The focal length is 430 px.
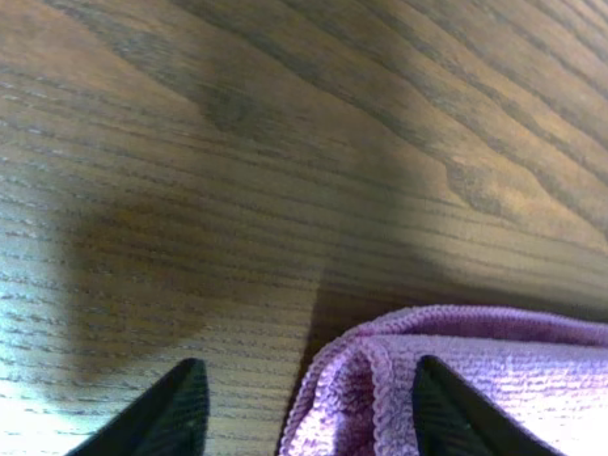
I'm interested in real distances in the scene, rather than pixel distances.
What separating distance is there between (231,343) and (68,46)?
0.266 ft

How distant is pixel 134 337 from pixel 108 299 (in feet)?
0.04

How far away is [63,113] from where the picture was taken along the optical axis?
0.303 feet

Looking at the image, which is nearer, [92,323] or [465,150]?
[92,323]

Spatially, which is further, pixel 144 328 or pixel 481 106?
pixel 481 106

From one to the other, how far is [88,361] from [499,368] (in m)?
0.10

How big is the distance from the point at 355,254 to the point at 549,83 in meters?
0.10

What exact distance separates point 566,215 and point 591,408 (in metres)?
0.07

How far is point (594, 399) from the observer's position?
0.416 feet

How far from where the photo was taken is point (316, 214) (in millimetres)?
121

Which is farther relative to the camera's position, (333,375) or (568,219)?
(568,219)

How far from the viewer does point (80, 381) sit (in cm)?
10.1

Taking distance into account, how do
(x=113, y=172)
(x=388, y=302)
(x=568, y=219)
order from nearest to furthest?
(x=113, y=172) → (x=388, y=302) → (x=568, y=219)

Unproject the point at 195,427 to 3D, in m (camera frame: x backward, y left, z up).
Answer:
(-0.099, 0.025, -0.047)

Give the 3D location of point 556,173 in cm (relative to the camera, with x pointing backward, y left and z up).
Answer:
(-16.1, -9.6, 2.1)

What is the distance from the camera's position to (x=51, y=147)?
92mm

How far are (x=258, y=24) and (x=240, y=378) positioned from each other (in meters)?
0.09

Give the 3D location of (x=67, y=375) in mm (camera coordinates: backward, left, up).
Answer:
(-99, 56, -35)

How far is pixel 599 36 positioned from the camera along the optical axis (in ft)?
0.53

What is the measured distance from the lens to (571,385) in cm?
12.2

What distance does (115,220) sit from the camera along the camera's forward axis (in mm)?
99

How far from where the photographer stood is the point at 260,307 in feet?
0.39

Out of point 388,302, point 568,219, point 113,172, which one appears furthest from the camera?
point 568,219
